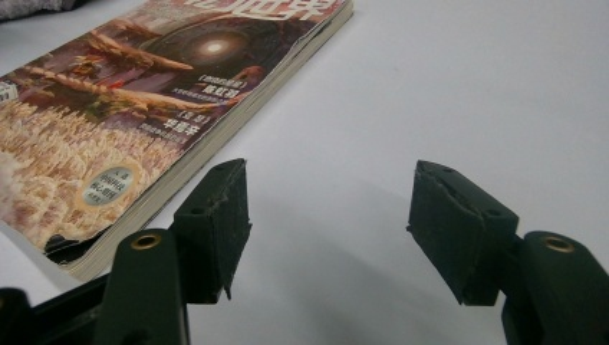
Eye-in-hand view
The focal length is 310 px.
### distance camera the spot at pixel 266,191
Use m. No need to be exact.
0.15 m

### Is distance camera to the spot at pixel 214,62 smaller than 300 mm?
yep

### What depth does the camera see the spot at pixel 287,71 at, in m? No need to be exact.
0.20 m

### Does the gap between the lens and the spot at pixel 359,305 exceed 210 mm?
nope

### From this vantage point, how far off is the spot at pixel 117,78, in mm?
206 mm

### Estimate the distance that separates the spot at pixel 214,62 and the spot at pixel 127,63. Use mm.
65 mm

